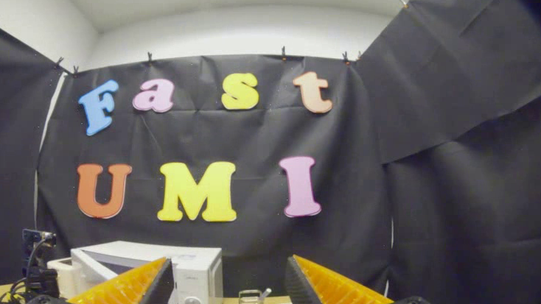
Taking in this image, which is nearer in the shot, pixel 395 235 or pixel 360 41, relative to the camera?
pixel 395 235

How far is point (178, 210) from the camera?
955 millimetres

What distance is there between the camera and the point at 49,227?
0.689 metres

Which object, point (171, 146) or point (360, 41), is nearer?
point (171, 146)

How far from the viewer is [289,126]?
3.791 feet

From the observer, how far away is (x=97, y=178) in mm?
877

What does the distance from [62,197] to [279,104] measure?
47.71 inches

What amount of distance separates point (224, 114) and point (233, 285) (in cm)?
92.2

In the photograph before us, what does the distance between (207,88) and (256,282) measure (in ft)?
3.652

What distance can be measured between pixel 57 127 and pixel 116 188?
543 millimetres

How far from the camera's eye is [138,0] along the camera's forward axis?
167.2 cm

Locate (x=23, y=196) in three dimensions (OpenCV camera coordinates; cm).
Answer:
(-114.0, 22.0, 62.4)

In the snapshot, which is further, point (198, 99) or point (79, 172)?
point (198, 99)

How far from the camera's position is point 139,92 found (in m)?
1.116

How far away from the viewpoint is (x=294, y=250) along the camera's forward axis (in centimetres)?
95.7

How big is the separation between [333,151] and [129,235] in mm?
1053

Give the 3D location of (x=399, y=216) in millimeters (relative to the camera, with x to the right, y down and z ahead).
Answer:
(629, 323, 974)

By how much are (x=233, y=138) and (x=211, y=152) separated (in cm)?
13.1

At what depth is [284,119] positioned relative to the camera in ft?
3.827

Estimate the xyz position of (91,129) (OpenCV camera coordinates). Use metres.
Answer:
(-0.898, -0.149, 0.949)

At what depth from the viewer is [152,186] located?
0.968m
